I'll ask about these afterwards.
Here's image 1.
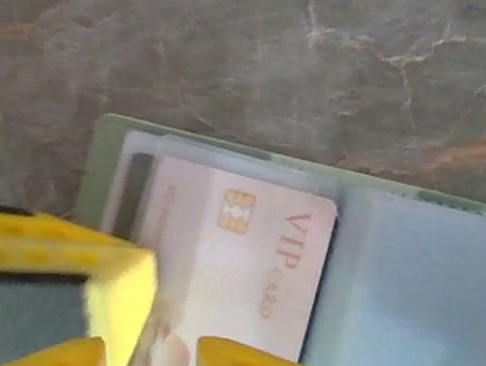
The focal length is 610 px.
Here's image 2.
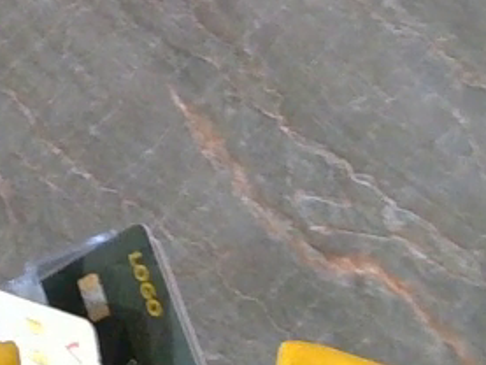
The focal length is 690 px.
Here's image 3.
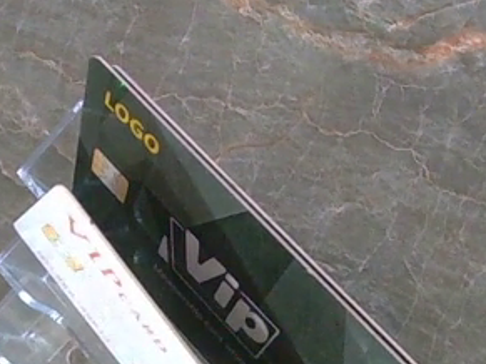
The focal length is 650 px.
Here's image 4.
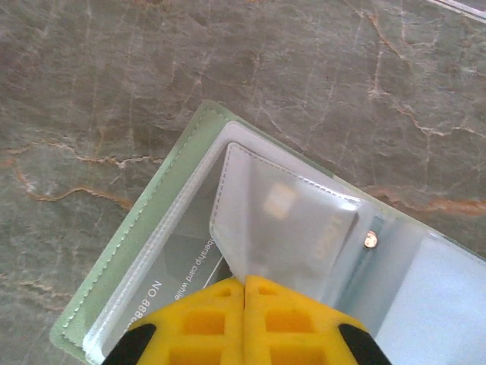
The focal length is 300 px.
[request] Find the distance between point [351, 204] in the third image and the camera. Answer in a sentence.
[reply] The distance between the lens and point [351, 204] in the third image is 21.5 cm.
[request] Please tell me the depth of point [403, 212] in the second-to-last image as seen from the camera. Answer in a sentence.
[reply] The distance from the camera to point [403, 212] in the second-to-last image comes out to 21.1 cm.
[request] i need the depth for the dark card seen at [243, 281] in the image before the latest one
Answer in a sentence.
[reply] The range from the camera to the dark card seen at [243, 281] in the image before the latest one is 11.9 cm.
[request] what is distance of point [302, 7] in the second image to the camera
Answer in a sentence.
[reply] Looking through the camera, point [302, 7] in the second image is about 30.4 cm away.
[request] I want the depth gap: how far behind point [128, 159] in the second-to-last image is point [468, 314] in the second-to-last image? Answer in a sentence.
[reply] The depth gap between point [128, 159] in the second-to-last image and the farther point [468, 314] in the second-to-last image is 7.6 cm.
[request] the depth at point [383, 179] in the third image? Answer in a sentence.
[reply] The distance from the camera to point [383, 179] in the third image comes out to 21.4 cm.
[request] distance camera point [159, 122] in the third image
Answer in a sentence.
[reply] In camera coordinates, point [159, 122] in the third image has a depth of 11.3 cm.
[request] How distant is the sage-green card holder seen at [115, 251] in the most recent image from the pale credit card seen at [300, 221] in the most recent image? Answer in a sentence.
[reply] The distance from the pale credit card seen at [300, 221] in the most recent image to the sage-green card holder seen at [115, 251] in the most recent image is 7.2 cm.
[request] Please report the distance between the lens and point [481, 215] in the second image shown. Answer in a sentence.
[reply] In camera coordinates, point [481, 215] in the second image shown has a depth of 29.4 cm.
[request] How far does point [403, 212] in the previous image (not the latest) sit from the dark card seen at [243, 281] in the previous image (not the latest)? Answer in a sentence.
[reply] Measured in 3D, the distance from the dark card seen at [243, 281] in the previous image (not the latest) to point [403, 212] in the previous image (not the latest) is 10.6 cm.
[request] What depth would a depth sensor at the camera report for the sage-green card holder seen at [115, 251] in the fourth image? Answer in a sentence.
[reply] The distance from the camera to the sage-green card holder seen at [115, 251] in the fourth image comes out to 11.5 cm.
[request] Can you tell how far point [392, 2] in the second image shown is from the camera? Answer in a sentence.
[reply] Along the camera's viewing axis, point [392, 2] in the second image shown is 31.2 cm out.
